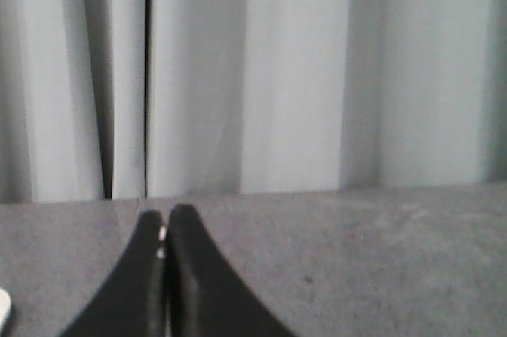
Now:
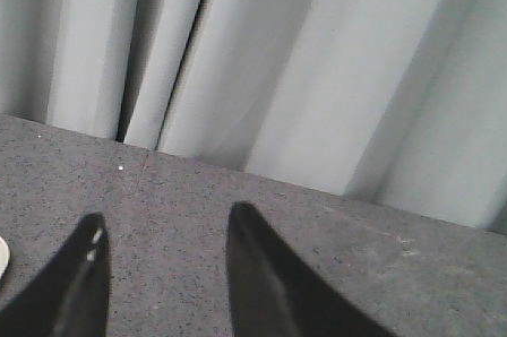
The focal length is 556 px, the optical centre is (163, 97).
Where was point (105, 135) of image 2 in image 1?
[93, 197]
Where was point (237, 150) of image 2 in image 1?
[225, 179]
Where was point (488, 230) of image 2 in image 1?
[488, 180]
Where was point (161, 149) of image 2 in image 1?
[150, 194]
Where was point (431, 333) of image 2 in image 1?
[463, 268]
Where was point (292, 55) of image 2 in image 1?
[245, 68]
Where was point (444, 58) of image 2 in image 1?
[378, 29]
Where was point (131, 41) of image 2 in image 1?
[94, 95]
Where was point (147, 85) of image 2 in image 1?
[119, 130]
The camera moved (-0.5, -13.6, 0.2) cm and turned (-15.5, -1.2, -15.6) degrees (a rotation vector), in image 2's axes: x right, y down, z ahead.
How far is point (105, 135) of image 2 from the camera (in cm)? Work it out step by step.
Match in image 1: (93, 197)
Lens distortion: small
Corrected for the turn = (93, 197) rotated by (15.5, 1.2, 15.6) degrees = (101, 26)
Disparity in y = 26 - 135 = -109 px
Pixels from centre = 26 - 97 = -71 px
Depth = (focal length * move down - pixels from centre * move ahead) / disparity = (556 * (-13.6) - (-71) * 0.2) / (-109) = (-7561.6 - (-14.2)) / (-109) = -7547.4 / (-109) = 69.2 cm
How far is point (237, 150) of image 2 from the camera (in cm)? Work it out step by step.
Match in image 1: (225, 179)
Lens distortion: small
Corrected for the turn = (225, 179) rotated by (15.5, 1.2, 15.6) degrees = (232, 45)
Disparity in y = 45 - 150 = -105 px
Pixels from centre = 45 - 97 = -52 px
Depth = (focal length * move down - pixels from centre * move ahead) / disparity = (556 * (-13.6) - (-52) * 0.2) / (-105) = (-7561.6 - (-10.4)) / (-105) = -7551.2 / (-105) = 71.9 cm
